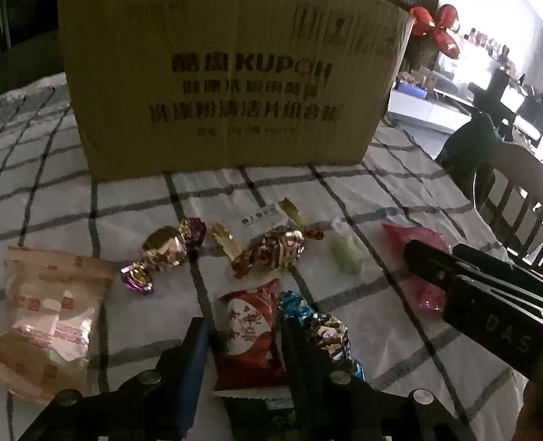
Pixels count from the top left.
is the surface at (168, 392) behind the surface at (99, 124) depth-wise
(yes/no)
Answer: No.
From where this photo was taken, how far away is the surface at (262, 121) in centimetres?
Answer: Approx. 19.3 centimetres.
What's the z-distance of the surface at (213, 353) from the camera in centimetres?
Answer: Approx. 12.0 centimetres.
